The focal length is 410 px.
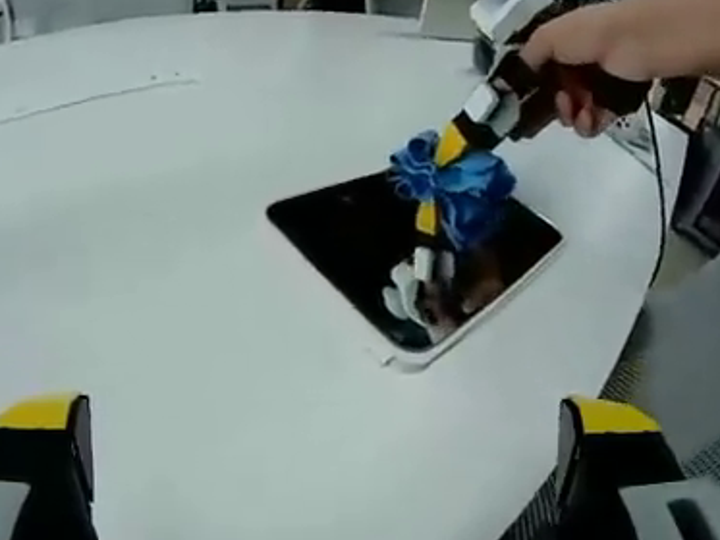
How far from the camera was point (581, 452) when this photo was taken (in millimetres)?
81

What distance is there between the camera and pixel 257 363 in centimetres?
22.1

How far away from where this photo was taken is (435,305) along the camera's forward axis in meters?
0.274

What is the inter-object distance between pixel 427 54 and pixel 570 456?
1025 millimetres

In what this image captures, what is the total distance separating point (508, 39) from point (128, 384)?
0.358 m

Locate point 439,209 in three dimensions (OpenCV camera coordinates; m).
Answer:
(0.070, -0.053, 0.354)

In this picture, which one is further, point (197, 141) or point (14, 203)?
point (197, 141)

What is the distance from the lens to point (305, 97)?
53.5 cm

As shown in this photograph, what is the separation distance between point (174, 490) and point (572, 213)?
459mm

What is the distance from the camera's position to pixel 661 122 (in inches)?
43.07

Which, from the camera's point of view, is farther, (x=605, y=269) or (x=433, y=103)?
(x=433, y=103)

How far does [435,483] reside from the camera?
188 millimetres

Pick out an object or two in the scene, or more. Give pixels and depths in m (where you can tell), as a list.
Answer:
- dark mirror [415, 251]
- white bench [12, 247]: 0.234 m
- blue cleaning cloth [452, 178]: 0.355 m

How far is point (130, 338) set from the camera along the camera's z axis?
0.211m

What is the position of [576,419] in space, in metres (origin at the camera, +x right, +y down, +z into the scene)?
(0.058, 0.040, 0.094)

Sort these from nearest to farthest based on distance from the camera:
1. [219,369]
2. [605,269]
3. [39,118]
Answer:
[219,369] < [605,269] < [39,118]

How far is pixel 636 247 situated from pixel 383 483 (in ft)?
1.335

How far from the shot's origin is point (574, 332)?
0.939ft
